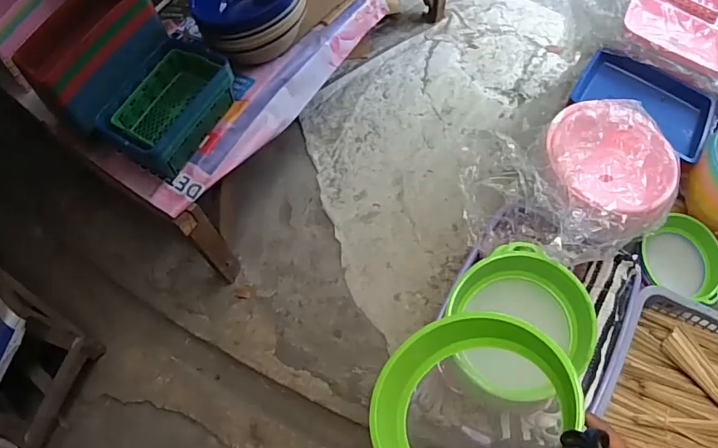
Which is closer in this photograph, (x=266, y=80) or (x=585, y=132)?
(x=585, y=132)

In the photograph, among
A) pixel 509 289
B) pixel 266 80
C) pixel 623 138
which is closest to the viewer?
pixel 509 289

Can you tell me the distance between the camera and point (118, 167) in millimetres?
1295

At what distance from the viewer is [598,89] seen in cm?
117.9

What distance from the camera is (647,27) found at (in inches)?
43.21

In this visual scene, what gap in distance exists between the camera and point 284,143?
68.42 inches

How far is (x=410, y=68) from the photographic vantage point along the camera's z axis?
190.1cm

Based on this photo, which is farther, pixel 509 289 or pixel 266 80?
pixel 266 80

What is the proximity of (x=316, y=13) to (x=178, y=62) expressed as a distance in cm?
45.8

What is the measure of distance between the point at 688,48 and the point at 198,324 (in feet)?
5.321

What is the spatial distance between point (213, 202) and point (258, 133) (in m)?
0.222

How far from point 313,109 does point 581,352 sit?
141.5cm

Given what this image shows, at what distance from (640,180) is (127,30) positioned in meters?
1.298

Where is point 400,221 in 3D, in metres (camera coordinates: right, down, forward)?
(0.132, -0.008, 1.619)

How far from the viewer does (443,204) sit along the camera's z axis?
1620mm

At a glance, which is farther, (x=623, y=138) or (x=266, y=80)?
(x=266, y=80)

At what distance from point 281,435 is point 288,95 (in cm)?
95.5

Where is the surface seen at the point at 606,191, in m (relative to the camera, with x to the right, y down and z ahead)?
(0.408, -0.055, 0.777)

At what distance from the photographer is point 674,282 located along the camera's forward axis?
3.272 ft

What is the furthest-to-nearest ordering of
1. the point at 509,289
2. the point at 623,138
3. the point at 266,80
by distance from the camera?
the point at 266,80, the point at 623,138, the point at 509,289

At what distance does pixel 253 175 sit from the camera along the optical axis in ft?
5.566

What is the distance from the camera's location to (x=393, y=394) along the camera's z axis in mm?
532

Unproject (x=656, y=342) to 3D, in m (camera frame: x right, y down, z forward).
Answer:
(0.561, 0.236, 0.845)
